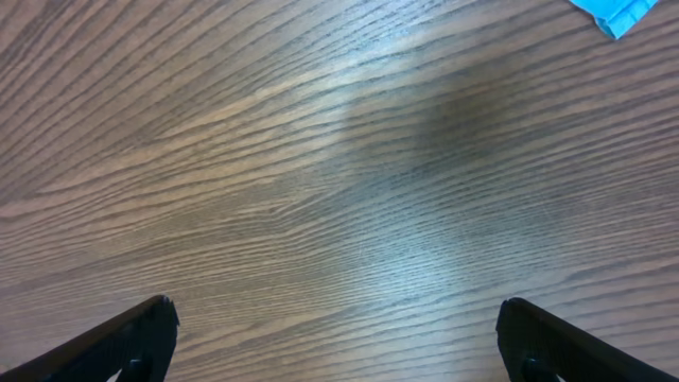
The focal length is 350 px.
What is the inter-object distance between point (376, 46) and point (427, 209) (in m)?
0.099

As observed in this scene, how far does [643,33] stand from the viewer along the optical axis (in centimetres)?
15.4

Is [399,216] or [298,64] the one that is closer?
[298,64]

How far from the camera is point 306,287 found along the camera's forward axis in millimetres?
257

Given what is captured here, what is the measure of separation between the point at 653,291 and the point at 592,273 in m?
0.033

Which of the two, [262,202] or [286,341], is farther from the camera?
[286,341]

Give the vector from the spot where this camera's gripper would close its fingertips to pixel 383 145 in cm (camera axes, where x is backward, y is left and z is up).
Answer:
(-10.7, -2.8, 6.0)

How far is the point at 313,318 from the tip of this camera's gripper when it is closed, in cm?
18.6

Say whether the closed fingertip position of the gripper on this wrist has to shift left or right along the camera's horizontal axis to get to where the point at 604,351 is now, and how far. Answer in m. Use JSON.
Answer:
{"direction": "right", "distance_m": 0.049}

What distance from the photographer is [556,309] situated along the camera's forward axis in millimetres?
217

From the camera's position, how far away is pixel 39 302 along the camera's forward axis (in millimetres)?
345

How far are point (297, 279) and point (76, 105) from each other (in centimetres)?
20.1

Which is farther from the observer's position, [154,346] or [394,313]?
[394,313]

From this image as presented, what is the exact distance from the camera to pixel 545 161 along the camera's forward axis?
0.184 m

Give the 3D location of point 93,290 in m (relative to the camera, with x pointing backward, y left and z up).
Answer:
(-0.318, 0.226, -0.094)

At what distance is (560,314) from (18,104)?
40.6cm

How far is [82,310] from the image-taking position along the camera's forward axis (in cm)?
33.5

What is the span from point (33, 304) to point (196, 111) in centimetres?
30.4

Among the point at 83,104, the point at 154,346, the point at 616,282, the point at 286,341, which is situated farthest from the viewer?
the point at 286,341

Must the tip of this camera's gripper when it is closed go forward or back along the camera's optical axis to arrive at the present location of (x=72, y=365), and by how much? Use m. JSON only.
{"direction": "back", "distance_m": 0.035}

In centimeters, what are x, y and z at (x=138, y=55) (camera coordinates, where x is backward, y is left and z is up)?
(-21.6, 12.5, 8.5)

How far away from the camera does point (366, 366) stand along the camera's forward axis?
0.275 metres

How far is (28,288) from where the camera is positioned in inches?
13.38

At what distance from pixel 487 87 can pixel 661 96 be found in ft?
0.254

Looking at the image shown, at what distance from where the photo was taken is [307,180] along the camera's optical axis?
0.222 meters

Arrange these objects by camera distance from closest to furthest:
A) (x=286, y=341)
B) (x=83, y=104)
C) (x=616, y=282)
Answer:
1. (x=616, y=282)
2. (x=83, y=104)
3. (x=286, y=341)

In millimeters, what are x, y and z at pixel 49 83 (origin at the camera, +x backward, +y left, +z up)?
(-239, 202, 75)
